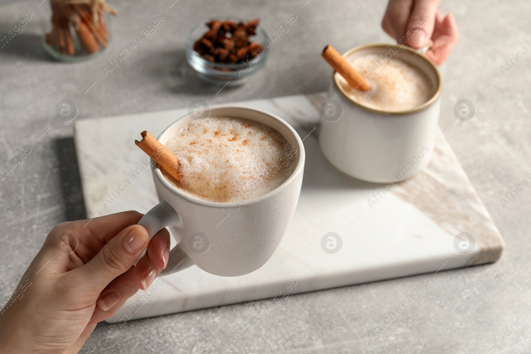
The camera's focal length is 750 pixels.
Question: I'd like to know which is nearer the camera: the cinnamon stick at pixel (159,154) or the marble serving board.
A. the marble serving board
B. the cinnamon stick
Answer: B

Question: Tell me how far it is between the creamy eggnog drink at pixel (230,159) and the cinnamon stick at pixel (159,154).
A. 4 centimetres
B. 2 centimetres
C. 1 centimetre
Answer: A

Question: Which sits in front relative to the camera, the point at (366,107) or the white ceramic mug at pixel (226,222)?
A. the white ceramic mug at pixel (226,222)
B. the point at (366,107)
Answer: A

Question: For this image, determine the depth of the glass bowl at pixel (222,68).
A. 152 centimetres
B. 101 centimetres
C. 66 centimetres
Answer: C

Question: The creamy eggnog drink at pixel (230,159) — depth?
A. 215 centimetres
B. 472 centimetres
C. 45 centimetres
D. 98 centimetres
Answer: C

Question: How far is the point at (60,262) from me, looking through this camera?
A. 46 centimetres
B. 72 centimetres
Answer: A

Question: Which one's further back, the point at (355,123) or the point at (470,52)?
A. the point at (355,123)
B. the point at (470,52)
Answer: B

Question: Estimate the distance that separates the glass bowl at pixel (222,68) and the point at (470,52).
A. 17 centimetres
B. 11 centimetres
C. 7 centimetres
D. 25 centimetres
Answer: D

